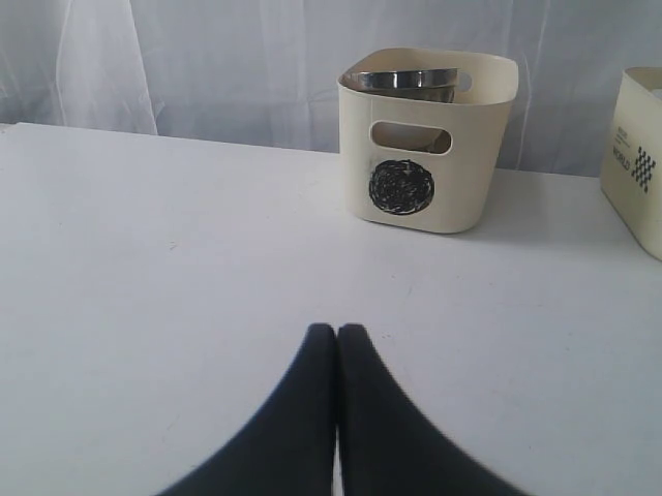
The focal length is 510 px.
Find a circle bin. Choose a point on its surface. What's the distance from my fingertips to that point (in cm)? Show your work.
Where the fingertips would meet: at (336, 360), depth ≈ 12.0 cm
Circle bin: at (426, 155), depth ≈ 48.5 cm
Forward = object depth - fingertip depth = 48.5 - 12.0 = 36.5 cm
Right of the fingertips ≈ 9.1 cm
Down from the fingertips ≈ -9.8 cm
Distance = √(forward² + right² + down²) = √(36.5² + 9.1² + (-9.8)²) = 38.9 cm
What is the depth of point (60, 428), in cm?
31.3
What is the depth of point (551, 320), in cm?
41.7
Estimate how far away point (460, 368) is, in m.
0.36
